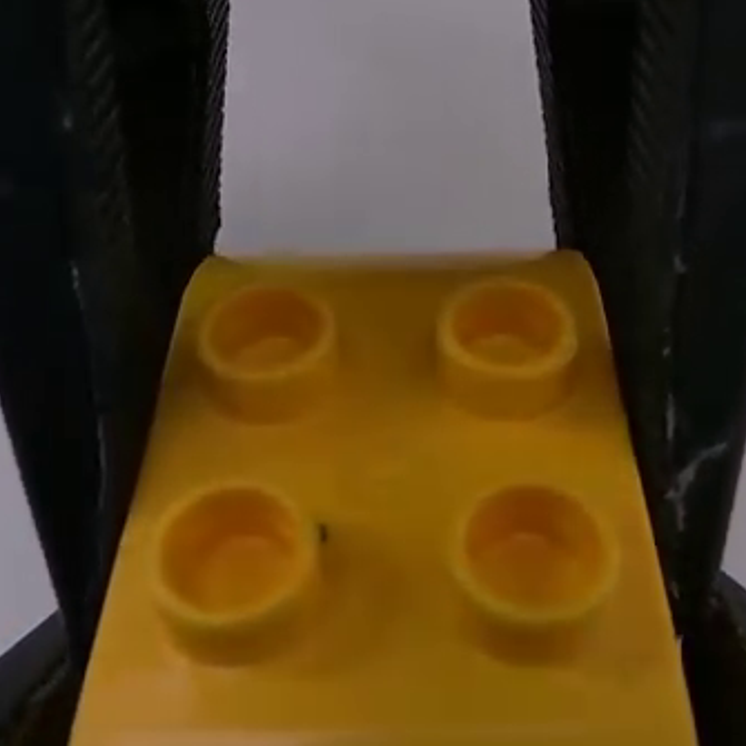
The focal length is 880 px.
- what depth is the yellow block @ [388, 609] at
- 2.3 inches
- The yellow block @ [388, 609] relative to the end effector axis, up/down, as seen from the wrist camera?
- 1.1 inches up
